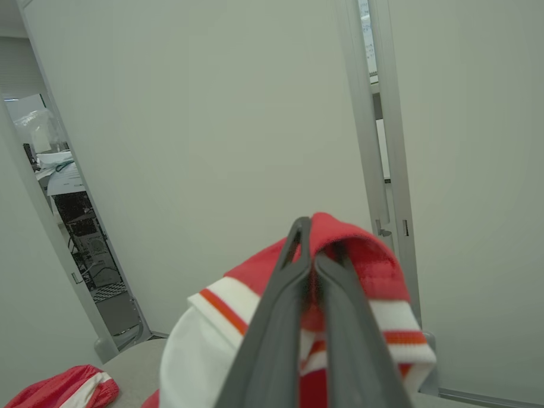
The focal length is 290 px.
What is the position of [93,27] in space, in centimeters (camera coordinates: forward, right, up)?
(79.3, -46.7, 46.3)

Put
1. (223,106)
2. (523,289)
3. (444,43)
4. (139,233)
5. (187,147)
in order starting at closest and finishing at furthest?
(444,43) → (523,289) → (223,106) → (187,147) → (139,233)

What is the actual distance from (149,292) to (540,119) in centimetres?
115.3

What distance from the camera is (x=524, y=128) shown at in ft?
1.332

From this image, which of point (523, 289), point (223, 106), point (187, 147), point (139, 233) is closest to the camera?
point (523, 289)

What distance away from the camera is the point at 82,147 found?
3.241 ft

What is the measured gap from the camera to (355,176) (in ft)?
1.870

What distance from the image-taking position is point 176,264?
94.0cm

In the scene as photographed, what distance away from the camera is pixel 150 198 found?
89.9 cm

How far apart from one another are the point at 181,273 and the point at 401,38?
84.7cm

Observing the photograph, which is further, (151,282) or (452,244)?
(151,282)

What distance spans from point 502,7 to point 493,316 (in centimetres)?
52.9

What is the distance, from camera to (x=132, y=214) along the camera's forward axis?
96.5 centimetres

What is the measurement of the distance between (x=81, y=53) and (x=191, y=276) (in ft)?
2.308

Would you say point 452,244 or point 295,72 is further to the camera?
point 295,72

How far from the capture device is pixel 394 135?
50.8cm

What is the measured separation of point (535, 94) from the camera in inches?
15.24

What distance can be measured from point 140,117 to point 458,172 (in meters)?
0.772

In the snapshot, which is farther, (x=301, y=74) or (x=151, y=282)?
(x=151, y=282)

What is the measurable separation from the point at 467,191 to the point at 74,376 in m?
0.732

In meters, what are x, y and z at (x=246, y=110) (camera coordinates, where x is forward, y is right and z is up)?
(0.646, -0.054, 0.205)

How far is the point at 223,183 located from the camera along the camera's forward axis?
2.432ft

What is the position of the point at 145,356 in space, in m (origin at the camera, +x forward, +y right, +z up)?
(0.566, -0.233, -0.284)
